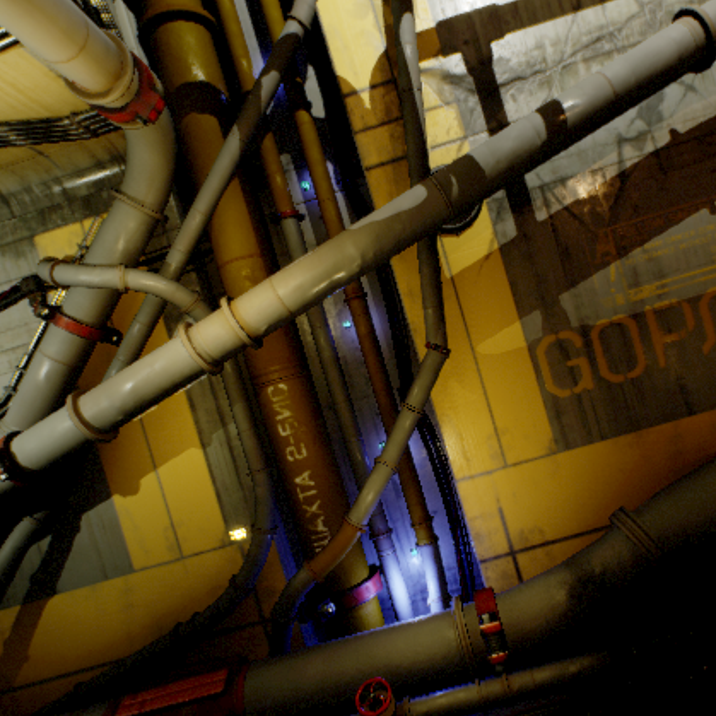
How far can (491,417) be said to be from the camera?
6627 millimetres

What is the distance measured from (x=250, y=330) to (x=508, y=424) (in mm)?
3247

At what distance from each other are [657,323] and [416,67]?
4.15 meters

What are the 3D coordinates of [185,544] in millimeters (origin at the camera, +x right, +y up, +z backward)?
(-2178, -2422, -7200)

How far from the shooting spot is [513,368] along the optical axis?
21.7ft

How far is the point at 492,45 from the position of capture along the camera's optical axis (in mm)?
6768

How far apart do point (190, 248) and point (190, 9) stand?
2.87m

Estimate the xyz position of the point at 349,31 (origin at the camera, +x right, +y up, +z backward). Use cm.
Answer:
(-6, 399, -705)

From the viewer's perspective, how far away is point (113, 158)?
7357 millimetres

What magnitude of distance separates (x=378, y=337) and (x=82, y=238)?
3.95 meters

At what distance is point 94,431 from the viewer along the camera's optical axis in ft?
20.3

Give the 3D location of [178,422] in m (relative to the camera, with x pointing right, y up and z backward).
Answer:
(-2.24, -0.86, -7.26)

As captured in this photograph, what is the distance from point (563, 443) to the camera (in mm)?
6472

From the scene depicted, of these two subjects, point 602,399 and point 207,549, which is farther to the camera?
point 207,549

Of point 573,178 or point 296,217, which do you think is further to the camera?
point 296,217

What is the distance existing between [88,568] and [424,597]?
173 inches

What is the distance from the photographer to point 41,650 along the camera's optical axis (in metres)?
7.47

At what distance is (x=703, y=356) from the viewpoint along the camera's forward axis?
624 centimetres

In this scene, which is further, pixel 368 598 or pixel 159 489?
pixel 159 489

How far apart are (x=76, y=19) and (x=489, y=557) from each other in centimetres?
666

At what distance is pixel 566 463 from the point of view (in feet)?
21.2
